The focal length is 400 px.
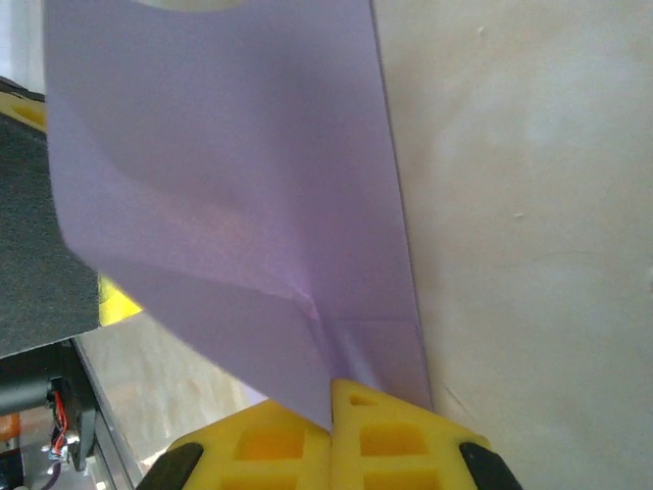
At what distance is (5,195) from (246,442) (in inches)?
2.54

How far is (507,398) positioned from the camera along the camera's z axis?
2.86 inches

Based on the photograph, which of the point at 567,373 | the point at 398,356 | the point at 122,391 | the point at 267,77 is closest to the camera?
the point at 567,373

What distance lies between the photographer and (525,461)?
0.071 meters

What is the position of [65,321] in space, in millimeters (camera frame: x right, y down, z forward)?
(-56, 15, 86)

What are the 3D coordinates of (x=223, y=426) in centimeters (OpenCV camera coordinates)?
(-1.8, 3.1, 7.0)

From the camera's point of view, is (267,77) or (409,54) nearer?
(409,54)

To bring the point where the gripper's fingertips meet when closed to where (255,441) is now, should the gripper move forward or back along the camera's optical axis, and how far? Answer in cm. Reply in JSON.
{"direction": "back", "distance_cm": 2.2}

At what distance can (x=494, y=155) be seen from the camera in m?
0.073

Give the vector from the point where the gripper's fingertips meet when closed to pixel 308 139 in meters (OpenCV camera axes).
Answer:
(-0.005, -0.065, 0.014)

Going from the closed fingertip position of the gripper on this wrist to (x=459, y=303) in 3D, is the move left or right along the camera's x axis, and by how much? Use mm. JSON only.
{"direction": "right", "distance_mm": 26}

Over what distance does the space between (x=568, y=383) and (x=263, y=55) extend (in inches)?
4.38

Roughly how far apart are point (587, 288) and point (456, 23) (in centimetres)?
5.4

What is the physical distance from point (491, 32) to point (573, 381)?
0.204ft

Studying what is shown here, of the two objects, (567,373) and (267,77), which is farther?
(267,77)

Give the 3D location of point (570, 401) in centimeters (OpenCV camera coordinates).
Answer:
(4.0, 2.5, 6.5)

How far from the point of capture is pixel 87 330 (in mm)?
89

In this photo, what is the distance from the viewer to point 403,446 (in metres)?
0.071

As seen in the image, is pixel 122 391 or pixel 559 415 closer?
pixel 559 415

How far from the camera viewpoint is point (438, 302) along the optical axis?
0.082 m

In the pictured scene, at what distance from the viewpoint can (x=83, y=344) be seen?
31.8 centimetres

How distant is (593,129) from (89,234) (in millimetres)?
97

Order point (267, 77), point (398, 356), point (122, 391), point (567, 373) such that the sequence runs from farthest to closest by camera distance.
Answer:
point (122, 391)
point (267, 77)
point (398, 356)
point (567, 373)

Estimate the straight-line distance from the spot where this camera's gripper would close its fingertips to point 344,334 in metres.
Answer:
0.017

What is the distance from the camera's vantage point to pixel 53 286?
3.26 inches

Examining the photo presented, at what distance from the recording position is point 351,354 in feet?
0.329
